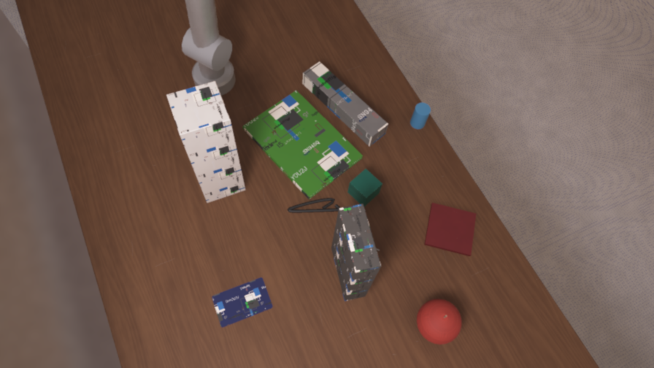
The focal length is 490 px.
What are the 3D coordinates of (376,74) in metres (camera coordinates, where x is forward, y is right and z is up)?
(1.014, 0.103, 0.225)

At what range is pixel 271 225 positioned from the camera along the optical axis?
85.6 centimetres

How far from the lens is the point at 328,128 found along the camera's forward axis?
939mm

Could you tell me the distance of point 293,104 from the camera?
0.959 metres

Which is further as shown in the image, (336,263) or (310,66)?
(310,66)

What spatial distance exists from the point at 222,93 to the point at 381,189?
36.1 cm

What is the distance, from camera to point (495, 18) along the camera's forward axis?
2.063m

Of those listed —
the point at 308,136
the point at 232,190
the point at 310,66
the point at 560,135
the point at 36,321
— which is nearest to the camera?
the point at 36,321

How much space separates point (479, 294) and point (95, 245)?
64.6 cm

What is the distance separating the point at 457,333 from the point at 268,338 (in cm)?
29.0

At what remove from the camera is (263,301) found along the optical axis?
0.797 metres

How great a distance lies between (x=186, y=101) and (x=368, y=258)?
331 millimetres

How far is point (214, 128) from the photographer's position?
2.242 feet

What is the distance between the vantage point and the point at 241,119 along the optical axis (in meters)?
0.948

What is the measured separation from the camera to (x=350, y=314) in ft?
2.614

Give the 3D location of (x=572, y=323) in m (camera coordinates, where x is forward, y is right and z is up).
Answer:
(1.518, 0.754, -0.427)

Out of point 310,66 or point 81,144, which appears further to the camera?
point 310,66
